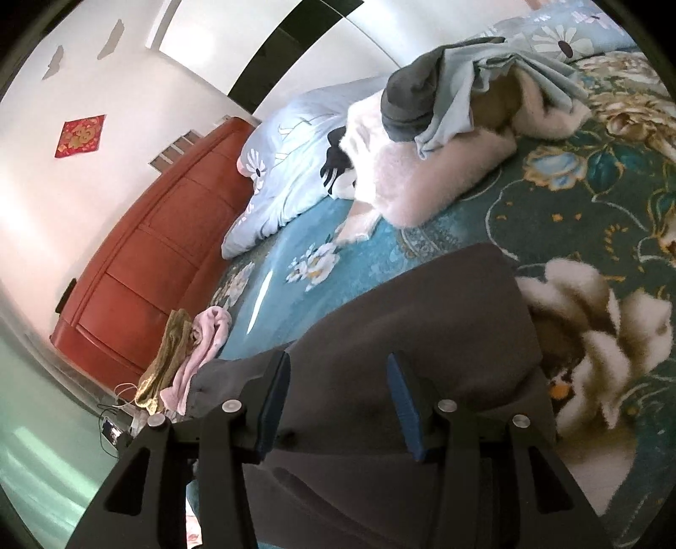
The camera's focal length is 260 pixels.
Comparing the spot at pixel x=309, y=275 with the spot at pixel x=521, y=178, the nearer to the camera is the spot at pixel x=521, y=178.
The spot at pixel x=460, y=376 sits 121mm from the camera.
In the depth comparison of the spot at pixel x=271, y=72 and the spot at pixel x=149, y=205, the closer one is the spot at pixel x=149, y=205.
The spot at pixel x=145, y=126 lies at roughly 1092mm from the camera.
